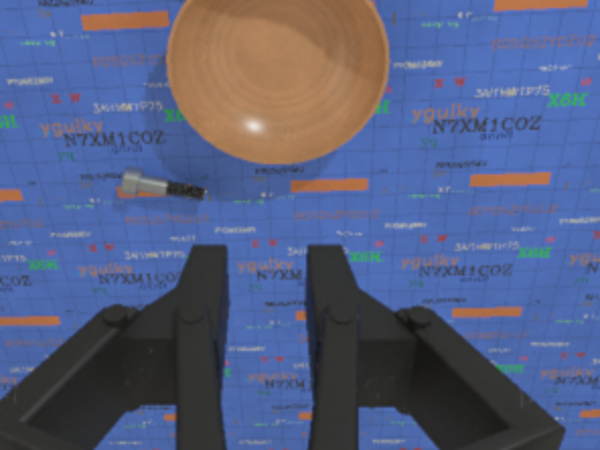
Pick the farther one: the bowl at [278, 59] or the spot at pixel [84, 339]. The bowl at [278, 59].
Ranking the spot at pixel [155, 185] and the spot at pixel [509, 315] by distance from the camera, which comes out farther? The spot at pixel [509, 315].
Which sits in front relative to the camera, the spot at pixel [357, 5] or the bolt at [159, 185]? The spot at pixel [357, 5].
